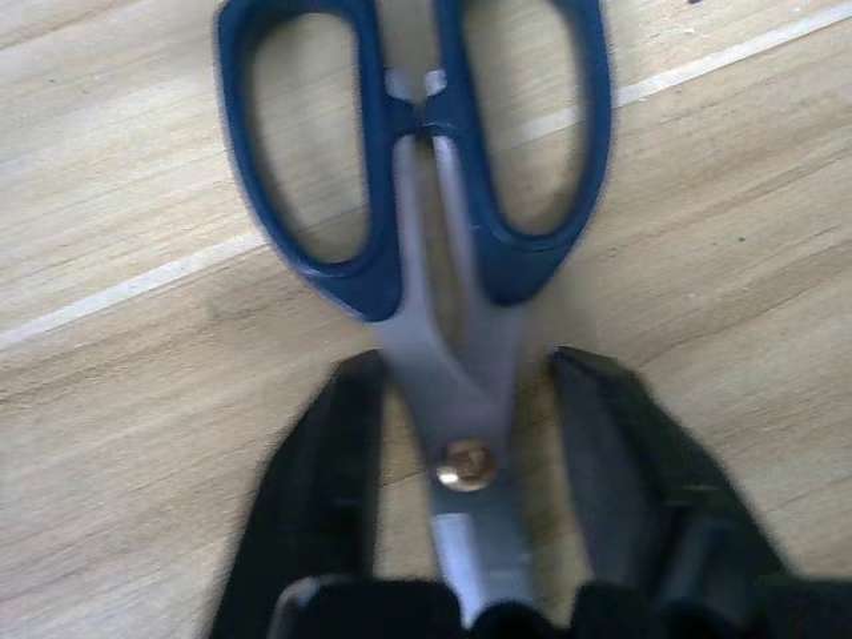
need width of the pivot
Use cm. Roughly is fine. Answer: ~1 centimeter
